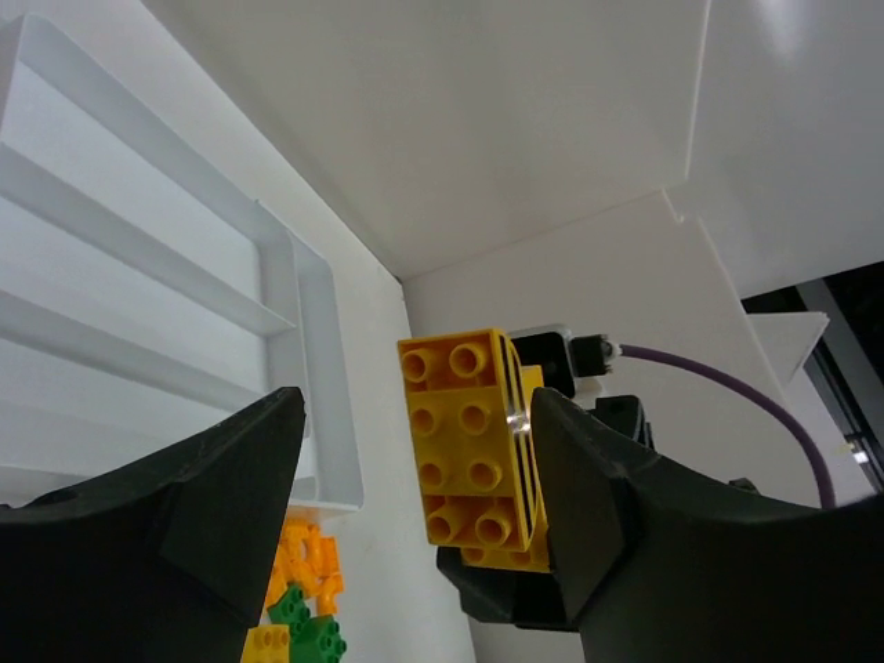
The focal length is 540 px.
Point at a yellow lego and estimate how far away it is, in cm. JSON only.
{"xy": [467, 394], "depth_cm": 14.4}
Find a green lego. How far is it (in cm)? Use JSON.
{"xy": [323, 634], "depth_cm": 39.6}
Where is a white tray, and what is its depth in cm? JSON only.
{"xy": [163, 303], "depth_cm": 37.2}
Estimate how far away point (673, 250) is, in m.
0.91
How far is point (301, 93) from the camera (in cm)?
61.7
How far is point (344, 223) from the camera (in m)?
0.83
